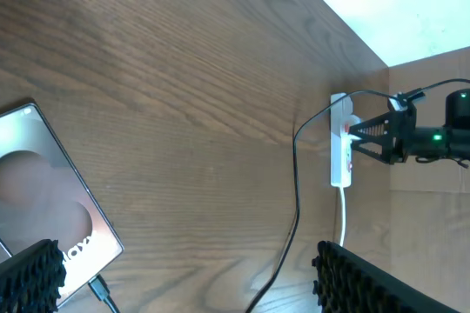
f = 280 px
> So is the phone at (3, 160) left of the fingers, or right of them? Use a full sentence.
To bring the tool in line with the phone, nudge it left.
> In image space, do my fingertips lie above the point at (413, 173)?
No.
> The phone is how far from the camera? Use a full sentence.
The estimated depth of the phone from the camera is 8.6 inches.
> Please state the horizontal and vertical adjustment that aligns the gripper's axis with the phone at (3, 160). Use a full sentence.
The sideways and vertical offset from the gripper's axis to the phone at (3, 160) is 5.9 inches to the left and 1.0 inches down.
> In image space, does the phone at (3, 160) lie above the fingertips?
Yes.
